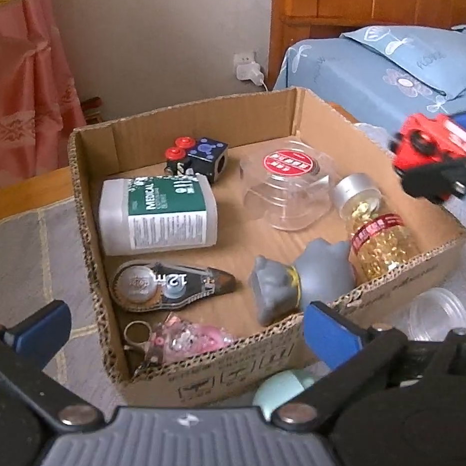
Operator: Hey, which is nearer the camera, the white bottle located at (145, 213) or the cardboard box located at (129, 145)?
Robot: the white bottle
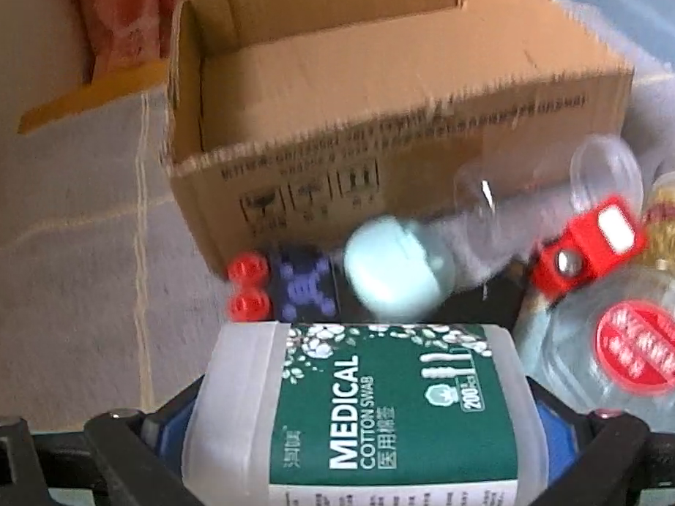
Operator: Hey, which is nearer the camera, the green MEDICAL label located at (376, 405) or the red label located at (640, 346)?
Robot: the green MEDICAL label
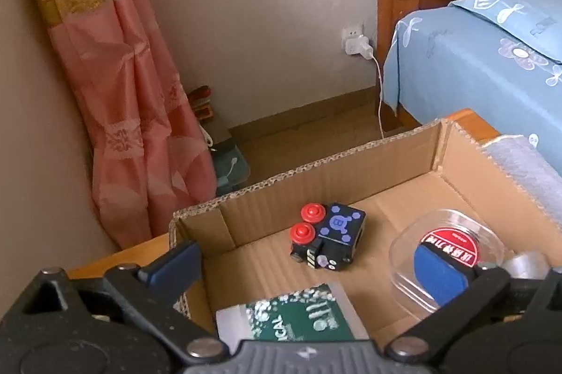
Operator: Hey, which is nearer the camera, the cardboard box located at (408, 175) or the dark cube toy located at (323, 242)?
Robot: the dark cube toy
